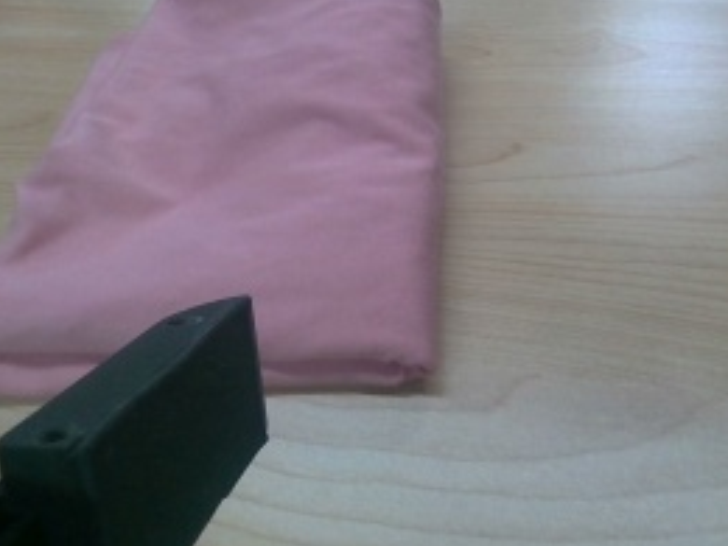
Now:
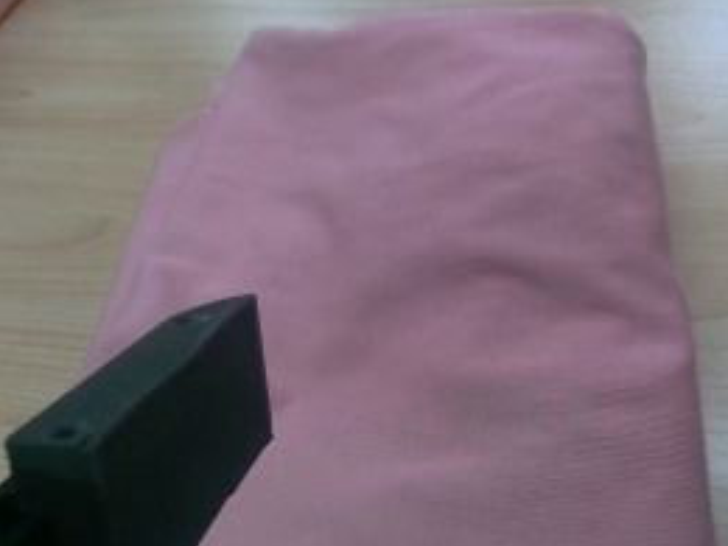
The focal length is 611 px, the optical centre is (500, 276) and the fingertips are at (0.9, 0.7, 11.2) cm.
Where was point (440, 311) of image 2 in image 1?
[279, 142]
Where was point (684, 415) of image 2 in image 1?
[421, 193]
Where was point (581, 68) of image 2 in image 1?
[385, 0]
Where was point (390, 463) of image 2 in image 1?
[237, 223]
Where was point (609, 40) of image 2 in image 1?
out of view
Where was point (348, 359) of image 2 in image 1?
[217, 176]
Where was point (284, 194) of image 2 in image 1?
[183, 80]
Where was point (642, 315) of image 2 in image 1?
[405, 141]
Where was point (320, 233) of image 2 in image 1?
[206, 101]
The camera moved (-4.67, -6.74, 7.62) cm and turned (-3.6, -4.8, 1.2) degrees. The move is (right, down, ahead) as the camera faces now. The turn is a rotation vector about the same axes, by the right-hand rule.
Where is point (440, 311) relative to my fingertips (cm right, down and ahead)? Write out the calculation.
Same point in image 1: (279, 142)
Lens distortion: small
With the camera's turn undone = (279, 142) rotated by (3.6, 4.8, -1.2) degrees = (329, 109)
Shift in y = 109 − 311 = -202 px
Pixels from centre = 109 − 276 = -167 px
Depth = (focal length × move down − pixels from centre × move ahead) / shift = (611 × (-6.74) − (-167) × 7.62) / (-202) = (-4118.14 − (-1272.54)) / (-202) = -2845.6 / (-202) = 14.1 cm
Right of the camera = (x − centre x) × depth / focal length = (440 − 500) × 14.1 / 611 = -1.4 cm
Down from the camera = (y − centre y) × depth / focal length = (311 − 276) × 14.1 / 611 = 0.8 cm
Offset = (right, down, depth) − fingertips = (-1.4, 0.8, 14.1) − (0.9, 0.7, 11.2) = (-2.3, 0.1, 2.9) cm
Between the fingers? no
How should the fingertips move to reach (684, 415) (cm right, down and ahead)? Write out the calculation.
Same point in image 1: (421, 193)
Lens distortion: small
With the camera's turn undone = (421, 193) rotated by (3.6, 4.8, -1.2) degrees = (470, 155)
Shift in y = 155 − 415 = -260 px
Pixels from centre = 155 − 276 = -121 px
Depth = (focal length × move down − pixels from centre × move ahead) / shift = (611 × (-6.74) − (-121) × 7.62) / (-260) = (-4118.14 − (-922.02)) / (-260) = -3196.12 / (-260) = 12.3 cm
Right of the camera = (x − centre x) × depth / focal length = (684 − 500) × 12.3 / 611 = 3.7 cm
Down from the camera = (y − centre y) × depth / focal length = (415 − 276) × 12.3 / 611 = 2.8 cm
Offset = (right, down, depth) − fingertips = (3.7, 2.8, 12.3) − (0.9, 0.7, 11.2) = (2.8, 2.1, 1.1) cm
Between the fingers? no
